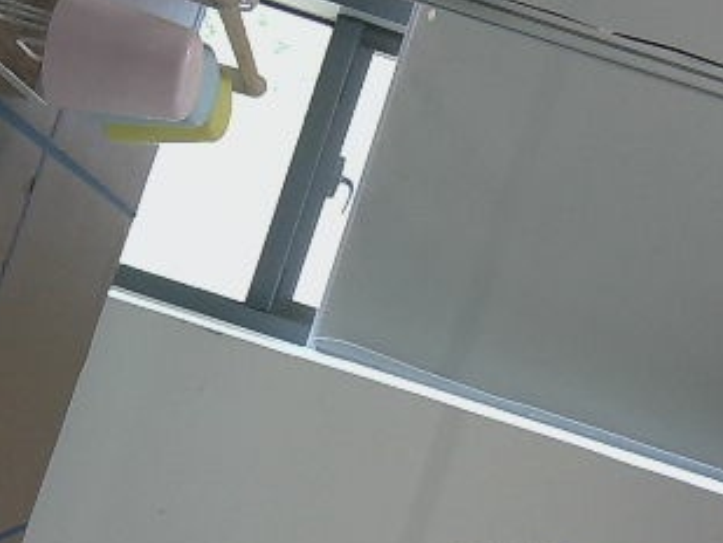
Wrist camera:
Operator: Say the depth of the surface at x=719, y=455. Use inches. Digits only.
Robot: 99.5
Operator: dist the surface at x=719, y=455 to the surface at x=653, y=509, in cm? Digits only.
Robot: 22.4
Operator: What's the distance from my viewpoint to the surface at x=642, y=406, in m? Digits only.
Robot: 2.526
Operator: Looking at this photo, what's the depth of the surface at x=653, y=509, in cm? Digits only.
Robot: 244.1
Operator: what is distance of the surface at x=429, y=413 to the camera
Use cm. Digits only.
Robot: 244.6
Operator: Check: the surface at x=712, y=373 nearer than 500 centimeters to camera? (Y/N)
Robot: Y
